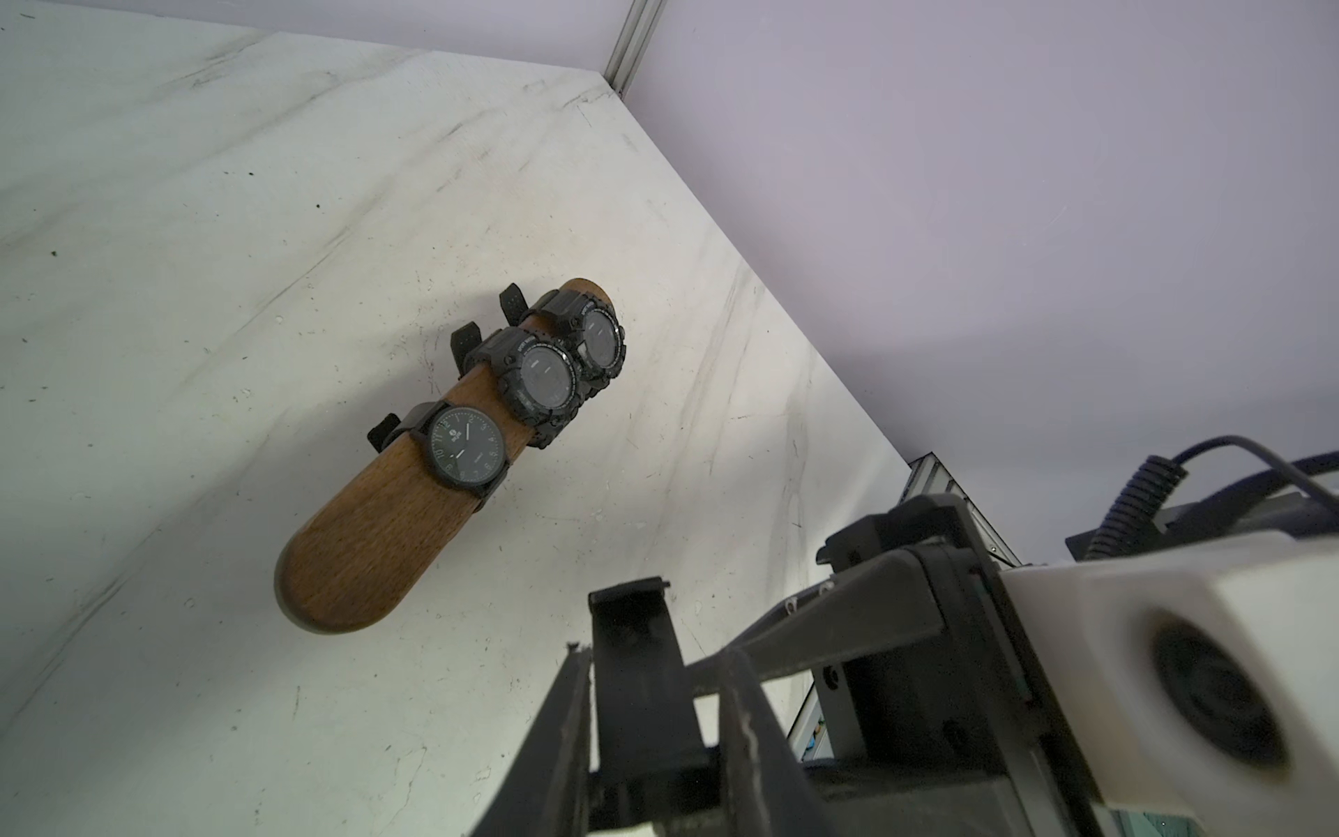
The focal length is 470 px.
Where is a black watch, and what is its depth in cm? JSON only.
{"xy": [462, 443], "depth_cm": 23.7}
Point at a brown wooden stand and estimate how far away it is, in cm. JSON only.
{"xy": [360, 553], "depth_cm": 19.9}
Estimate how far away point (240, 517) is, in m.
0.251
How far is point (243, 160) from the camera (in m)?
0.346
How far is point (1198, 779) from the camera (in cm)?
7.7
